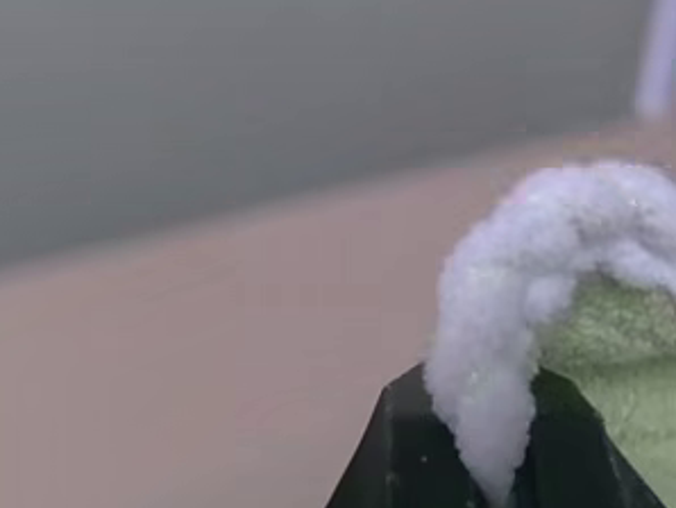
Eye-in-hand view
further back: the surface at [649, 441] or the surface at [407, 429]: surface at [649, 441]
d(the white edging @ [500, 336], the surface at [640, 243]) (mm): 17
the white edging @ [500, 336] depth (mm): 75
camera range to the surface at [586, 175] (mm): 80
camera-to-surface at [336, 500] distance (mm): 69
